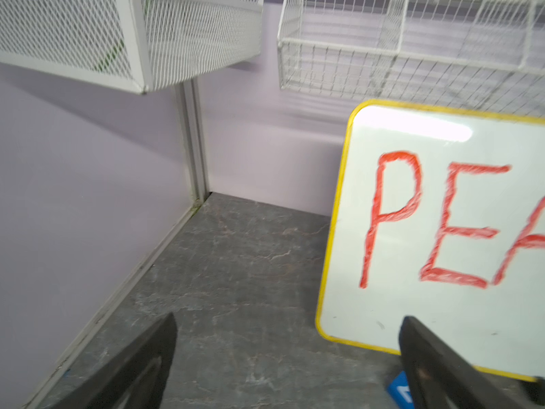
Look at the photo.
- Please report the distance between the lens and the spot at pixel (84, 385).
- Approx. 6.4 cm.
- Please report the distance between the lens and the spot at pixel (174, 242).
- Approx. 43.1 cm.
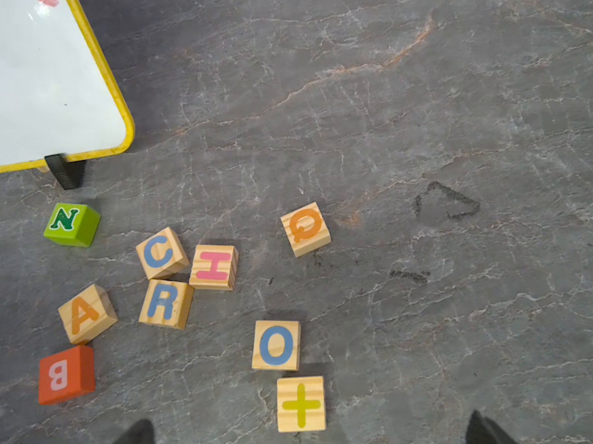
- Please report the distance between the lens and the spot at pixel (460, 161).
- Approx. 29.4 cm.
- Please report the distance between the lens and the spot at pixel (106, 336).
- Approx. 27.4 cm.
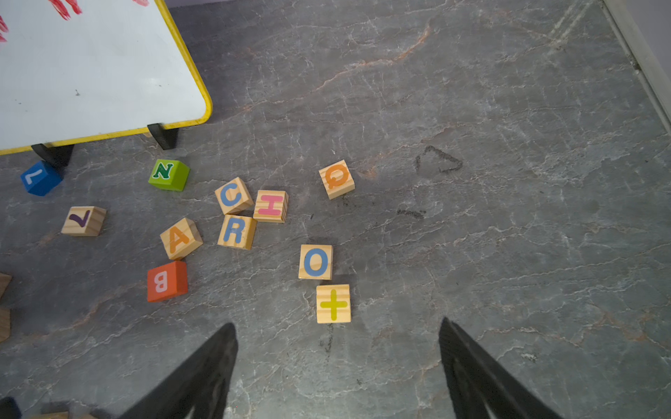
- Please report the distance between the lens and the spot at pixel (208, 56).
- Approx. 34.3 cm.
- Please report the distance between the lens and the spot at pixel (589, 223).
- Approx. 22.2 cm.
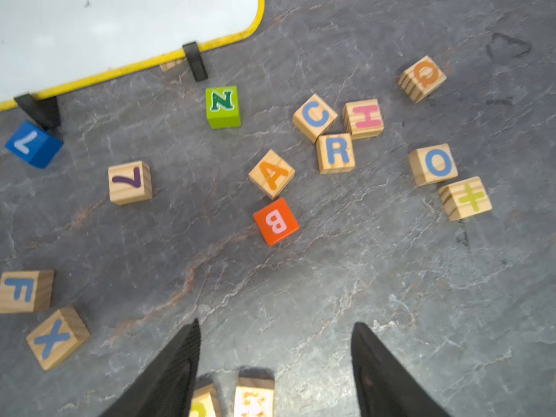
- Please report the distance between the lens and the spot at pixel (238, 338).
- Approx. 19.2 cm.
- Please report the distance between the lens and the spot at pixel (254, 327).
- Approx. 19.5 cm.
